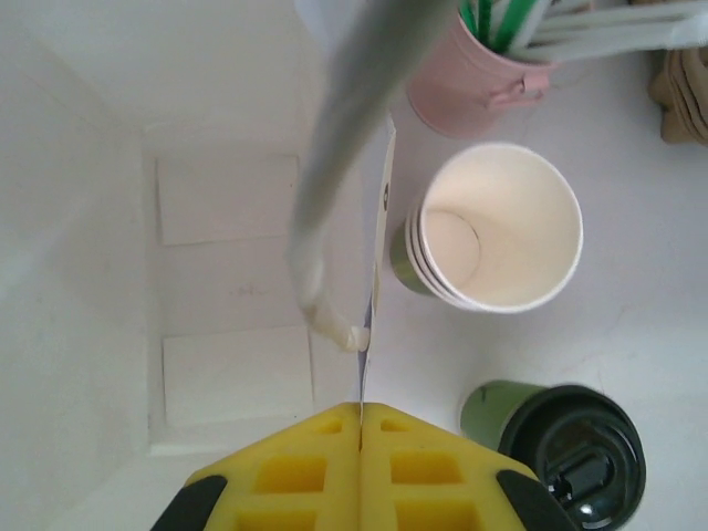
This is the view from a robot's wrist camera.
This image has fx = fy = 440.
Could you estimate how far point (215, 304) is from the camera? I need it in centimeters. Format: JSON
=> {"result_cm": 33.7}
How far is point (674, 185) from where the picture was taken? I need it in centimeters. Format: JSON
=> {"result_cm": 40.3}
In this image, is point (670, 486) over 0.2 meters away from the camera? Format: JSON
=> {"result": true}
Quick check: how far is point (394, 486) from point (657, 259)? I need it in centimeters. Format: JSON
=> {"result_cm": 43.0}
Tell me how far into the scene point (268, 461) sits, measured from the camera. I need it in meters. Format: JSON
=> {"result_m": 0.069}
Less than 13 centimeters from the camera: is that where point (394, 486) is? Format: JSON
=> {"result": true}
